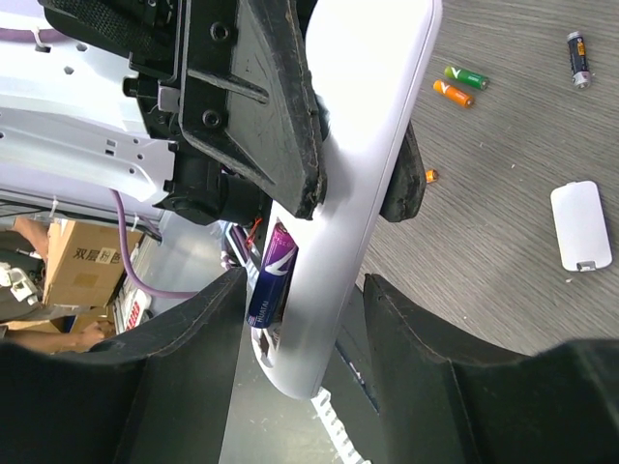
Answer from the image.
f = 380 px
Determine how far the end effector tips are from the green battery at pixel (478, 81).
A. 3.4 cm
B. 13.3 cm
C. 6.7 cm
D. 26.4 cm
D
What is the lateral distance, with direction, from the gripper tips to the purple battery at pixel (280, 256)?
0.7 cm to the left
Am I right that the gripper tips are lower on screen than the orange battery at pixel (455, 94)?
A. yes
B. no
A
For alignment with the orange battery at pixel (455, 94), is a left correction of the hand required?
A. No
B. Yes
A
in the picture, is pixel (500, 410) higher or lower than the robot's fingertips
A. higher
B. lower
B
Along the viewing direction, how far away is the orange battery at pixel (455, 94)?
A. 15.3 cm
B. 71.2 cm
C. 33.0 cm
C
